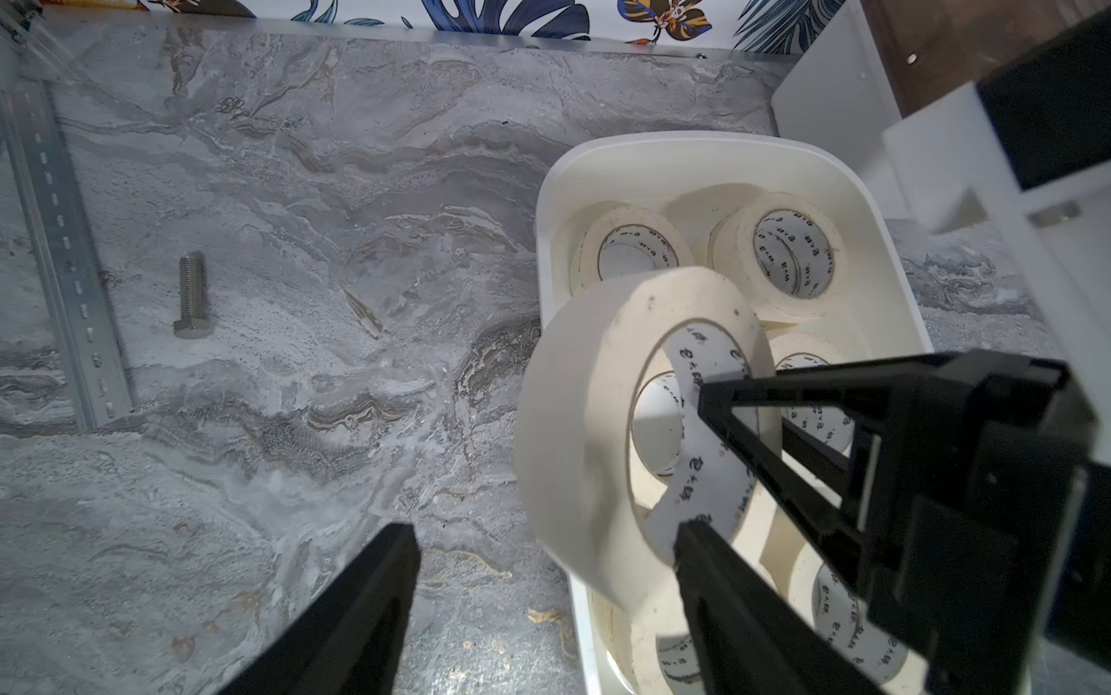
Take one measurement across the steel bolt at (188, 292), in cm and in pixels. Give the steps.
True size ≈ 6.8 cm
Endpoints: (184, 255), (193, 338)
Size in the image = √((193 − 184)² + (338 − 255)²) = 83 px
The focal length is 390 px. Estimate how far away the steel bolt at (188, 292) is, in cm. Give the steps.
Distance = focal length × true size ÷ size in the image = 390 × 6.8 ÷ 83 = 32.0 cm
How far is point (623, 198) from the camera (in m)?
0.387
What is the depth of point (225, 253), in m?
0.337
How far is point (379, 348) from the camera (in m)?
0.338
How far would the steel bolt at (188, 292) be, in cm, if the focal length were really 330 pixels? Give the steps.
Distance = focal length × true size ÷ size in the image = 330 × 6.8 ÷ 83 = 27.0 cm
